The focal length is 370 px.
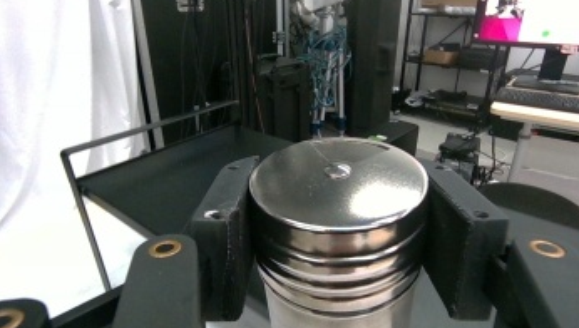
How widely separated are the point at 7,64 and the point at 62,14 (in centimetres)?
29.0

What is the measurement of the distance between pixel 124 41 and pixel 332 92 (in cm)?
128.7

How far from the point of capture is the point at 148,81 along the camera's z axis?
6.204 feet

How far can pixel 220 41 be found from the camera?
2.068m

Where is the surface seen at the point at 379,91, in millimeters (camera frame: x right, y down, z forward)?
(607, -492, 2443)

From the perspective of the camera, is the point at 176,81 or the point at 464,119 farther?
the point at 464,119

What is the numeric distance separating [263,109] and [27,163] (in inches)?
43.72

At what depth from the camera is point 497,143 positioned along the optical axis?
97.91 inches

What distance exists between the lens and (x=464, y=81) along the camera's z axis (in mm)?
2955

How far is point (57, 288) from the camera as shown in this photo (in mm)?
424

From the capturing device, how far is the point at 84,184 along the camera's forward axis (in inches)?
13.42

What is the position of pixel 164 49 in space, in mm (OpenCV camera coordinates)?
(-649, -599, 1912)

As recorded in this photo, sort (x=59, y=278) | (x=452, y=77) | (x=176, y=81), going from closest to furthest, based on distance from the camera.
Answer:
(x=59, y=278) → (x=176, y=81) → (x=452, y=77)

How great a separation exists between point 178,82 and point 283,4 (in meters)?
0.909

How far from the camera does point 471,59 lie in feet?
8.545

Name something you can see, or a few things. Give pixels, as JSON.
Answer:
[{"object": "shiny metal cylinder", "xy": [335, 225]}]

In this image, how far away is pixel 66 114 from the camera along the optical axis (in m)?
1.619

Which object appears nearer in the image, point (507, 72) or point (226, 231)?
point (226, 231)
